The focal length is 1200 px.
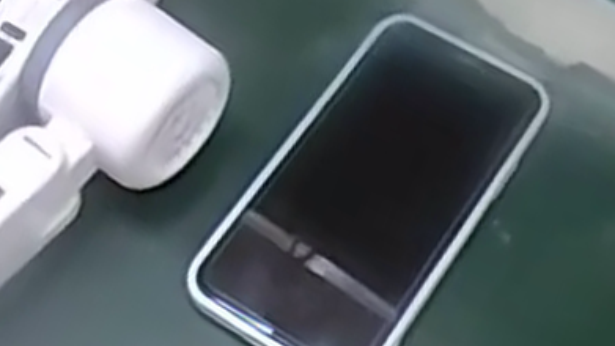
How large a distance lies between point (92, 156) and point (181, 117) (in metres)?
0.034

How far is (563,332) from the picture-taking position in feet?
1.372

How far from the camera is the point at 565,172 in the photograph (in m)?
0.440

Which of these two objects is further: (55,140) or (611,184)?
(611,184)

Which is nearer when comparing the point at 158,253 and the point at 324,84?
the point at 158,253

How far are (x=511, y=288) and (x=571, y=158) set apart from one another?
55 millimetres

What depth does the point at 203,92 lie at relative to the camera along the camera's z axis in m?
0.415

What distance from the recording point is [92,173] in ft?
1.349

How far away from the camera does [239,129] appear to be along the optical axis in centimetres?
43.7

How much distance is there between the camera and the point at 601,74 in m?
0.461

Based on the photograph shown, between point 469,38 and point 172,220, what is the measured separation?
13.6 centimetres

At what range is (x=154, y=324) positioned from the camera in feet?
1.313

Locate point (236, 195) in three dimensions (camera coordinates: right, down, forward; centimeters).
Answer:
(-2.5, 0.8, 42.4)

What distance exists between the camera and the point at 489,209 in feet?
1.426

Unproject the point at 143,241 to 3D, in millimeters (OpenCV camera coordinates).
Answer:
(-56, 24, 411)

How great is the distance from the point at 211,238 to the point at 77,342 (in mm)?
57

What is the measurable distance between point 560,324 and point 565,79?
0.095 metres

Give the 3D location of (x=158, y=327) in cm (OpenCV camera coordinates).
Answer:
(-5.0, 5.2, 40.0)

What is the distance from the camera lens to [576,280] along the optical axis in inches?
16.76

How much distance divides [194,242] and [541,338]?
0.124m

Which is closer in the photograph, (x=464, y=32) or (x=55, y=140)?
(x=55, y=140)
